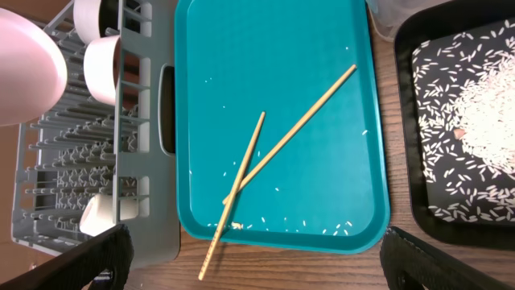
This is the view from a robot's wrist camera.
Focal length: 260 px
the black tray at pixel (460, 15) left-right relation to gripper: right
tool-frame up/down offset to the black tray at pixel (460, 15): 0.08 meters up
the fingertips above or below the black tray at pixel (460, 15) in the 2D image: below
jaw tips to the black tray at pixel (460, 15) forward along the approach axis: 0.17 meters
